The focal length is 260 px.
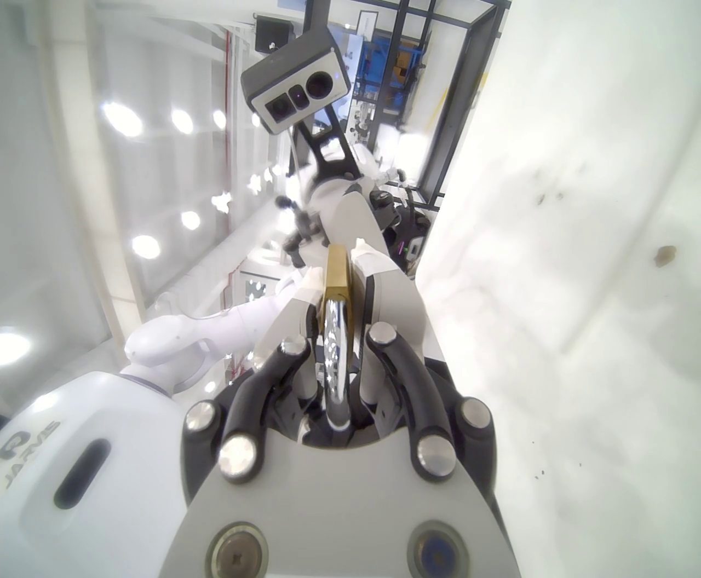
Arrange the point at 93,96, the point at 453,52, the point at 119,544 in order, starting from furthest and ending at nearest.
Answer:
the point at 453,52, the point at 93,96, the point at 119,544

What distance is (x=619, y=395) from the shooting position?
0.152 meters

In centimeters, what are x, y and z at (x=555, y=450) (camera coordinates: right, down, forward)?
(16.5, 13.3, 18.8)

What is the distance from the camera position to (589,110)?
21.0 cm

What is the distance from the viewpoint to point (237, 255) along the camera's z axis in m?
5.323

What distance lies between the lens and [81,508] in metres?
0.221

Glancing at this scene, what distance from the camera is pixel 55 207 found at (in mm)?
2602

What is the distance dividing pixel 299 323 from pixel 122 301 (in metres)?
4.340

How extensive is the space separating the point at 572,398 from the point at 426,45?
5.387 meters

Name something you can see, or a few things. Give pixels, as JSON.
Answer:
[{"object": "chrome shackle", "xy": [333, 351]}]

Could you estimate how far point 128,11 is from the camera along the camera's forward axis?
102.42 inches

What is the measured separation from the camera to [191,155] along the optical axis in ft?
13.428

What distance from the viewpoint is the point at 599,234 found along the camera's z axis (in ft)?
0.616

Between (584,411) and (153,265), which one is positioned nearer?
(584,411)

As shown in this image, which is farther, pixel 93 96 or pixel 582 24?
pixel 93 96

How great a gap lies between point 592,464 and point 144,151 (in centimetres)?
449.6

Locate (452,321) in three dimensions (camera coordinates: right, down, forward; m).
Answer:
(0.171, 0.067, 0.404)

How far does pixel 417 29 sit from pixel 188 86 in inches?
142.62
